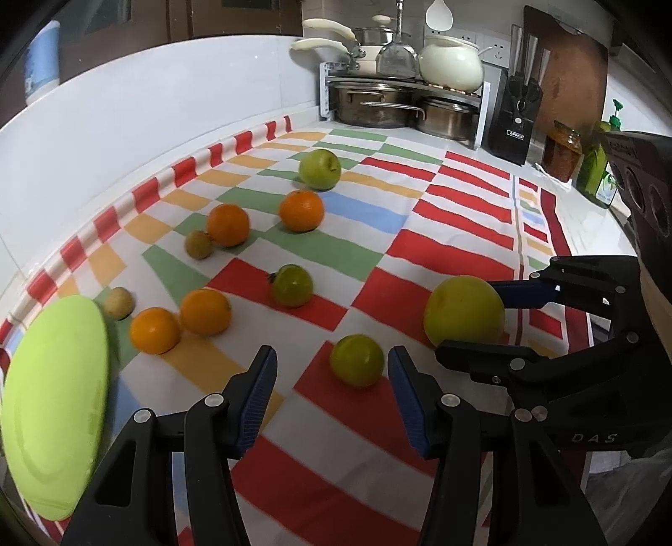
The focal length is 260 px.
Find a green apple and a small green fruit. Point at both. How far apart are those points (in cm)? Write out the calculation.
Green apple: at (320, 167), depth ≈ 26.4 cm
Small green fruit: at (292, 283), depth ≈ 16.5 cm
Gap across the image ≈ 12.9 cm
Depth gap = 26.4 - 16.5 = 9.9 cm
Total distance = sqrt(gap across the image^2 + depth gap^2) = sqrt(12.9^2 + 9.9^2) = 16.3 cm
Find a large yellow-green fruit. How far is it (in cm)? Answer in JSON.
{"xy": [465, 310], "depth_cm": 12.3}
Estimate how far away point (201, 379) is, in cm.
13.8
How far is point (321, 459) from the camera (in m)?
0.11
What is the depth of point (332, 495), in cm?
9.6
